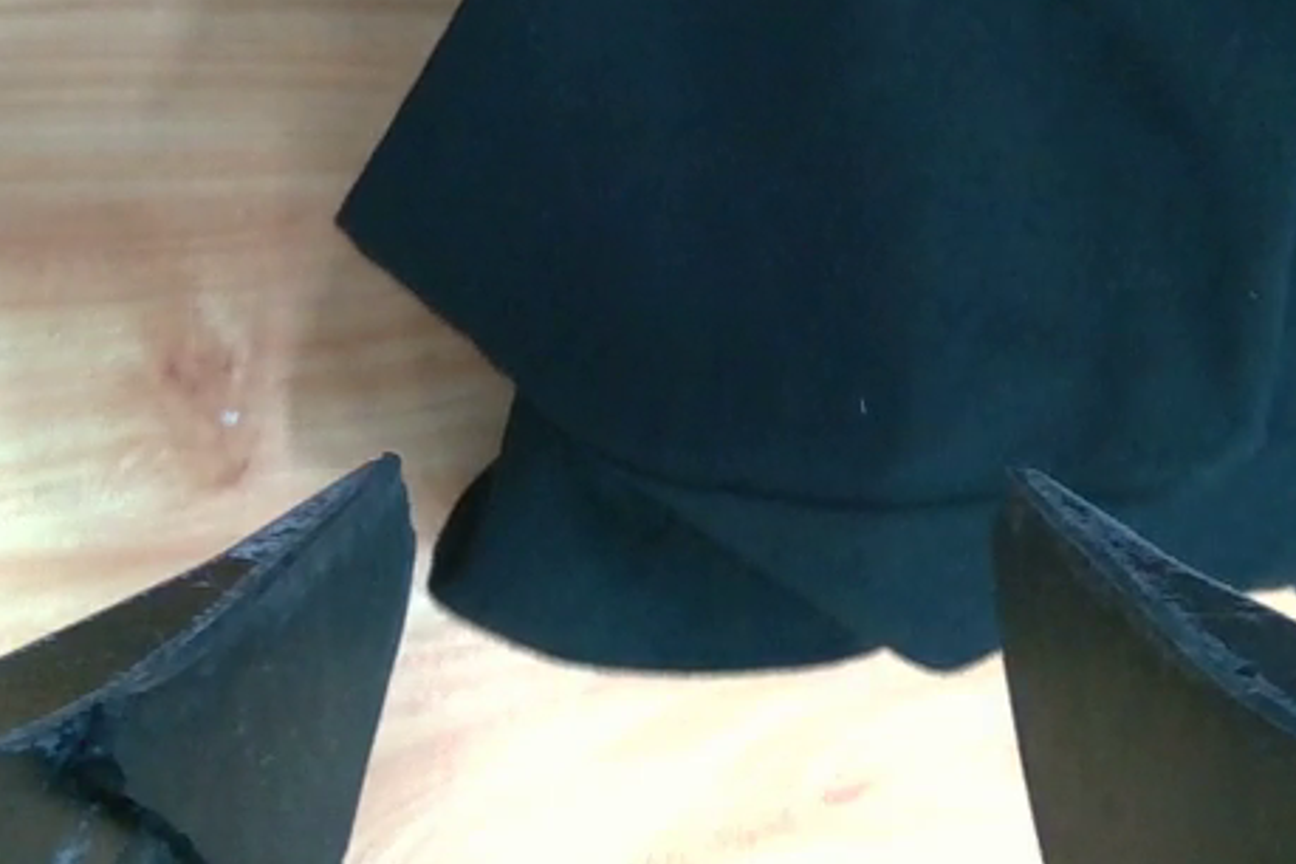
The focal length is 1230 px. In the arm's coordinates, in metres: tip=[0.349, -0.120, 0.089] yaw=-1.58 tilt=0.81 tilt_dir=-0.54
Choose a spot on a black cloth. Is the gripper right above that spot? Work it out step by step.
Black cloth: pixel (1026, 108)
Going straight down, the gripper lands at: (607, 429)
Gap right in the picture: about 0.058 m
Gap up in the picture: about 0.046 m
Picture right, in the arm's axes = (cos(yaw), sin(yaw)) = (cos(-1.58), sin(-1.58)) = (-0.009, -1.000)
Picture up, in the arm's axes = (-sin(yaw), cos(yaw)) = (1.000, -0.009)
Move = gap right * picture right + gap up * picture up = 0.058 * (-0.009, -1.000) + 0.046 * (1.000, -0.009) = (0.045, -0.058) m
Goal = tip + move = (0.349, -0.120) + (0.045, -0.058) = (0.394, -0.178) m
Length of the move = sqrt(0.045^2 + (-0.058)^2) = 0.073 m
Lined up (within 0.02 m)? 0.073 >= 0.02, so no
